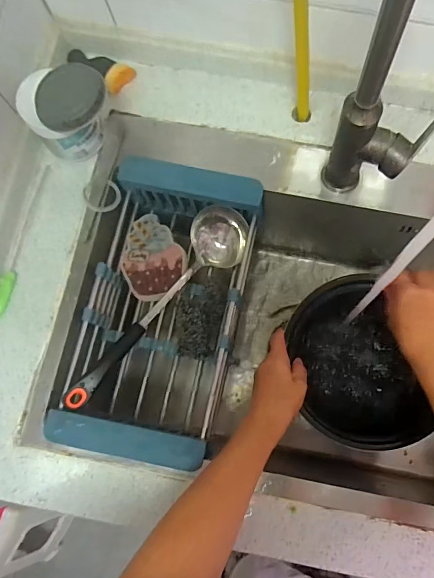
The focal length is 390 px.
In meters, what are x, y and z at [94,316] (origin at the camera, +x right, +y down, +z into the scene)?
(-0.158, 0.041, 0.539)

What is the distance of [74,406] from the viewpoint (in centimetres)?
48.3

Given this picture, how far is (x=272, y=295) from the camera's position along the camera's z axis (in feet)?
2.23

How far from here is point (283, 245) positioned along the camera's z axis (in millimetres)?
690

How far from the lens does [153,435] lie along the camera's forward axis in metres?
0.45

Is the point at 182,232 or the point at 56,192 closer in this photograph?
the point at 56,192

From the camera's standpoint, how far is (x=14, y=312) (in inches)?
20.42

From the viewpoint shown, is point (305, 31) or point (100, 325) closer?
point (305, 31)

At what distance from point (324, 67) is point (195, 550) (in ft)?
1.88

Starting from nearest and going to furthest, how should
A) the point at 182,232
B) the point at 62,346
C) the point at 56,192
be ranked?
the point at 62,346 < the point at 56,192 < the point at 182,232

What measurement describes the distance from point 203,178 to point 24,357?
1.056 ft

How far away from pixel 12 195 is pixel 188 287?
24.6 centimetres

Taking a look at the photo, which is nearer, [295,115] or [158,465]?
[158,465]

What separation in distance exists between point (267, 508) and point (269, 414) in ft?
0.35

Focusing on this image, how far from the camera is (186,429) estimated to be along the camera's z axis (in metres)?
0.52

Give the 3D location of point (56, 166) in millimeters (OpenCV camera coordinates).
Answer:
(-208, -158, 574)

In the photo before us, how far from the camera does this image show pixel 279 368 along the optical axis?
461 millimetres

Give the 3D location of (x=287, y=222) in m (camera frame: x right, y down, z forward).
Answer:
(0.125, -0.111, 0.678)

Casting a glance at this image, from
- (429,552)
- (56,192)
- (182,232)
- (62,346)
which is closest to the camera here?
(429,552)

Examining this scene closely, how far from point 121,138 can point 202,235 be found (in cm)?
16.6

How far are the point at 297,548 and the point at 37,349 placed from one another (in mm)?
386

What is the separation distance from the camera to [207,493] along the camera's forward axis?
0.36 m

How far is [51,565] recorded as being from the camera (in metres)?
1.18
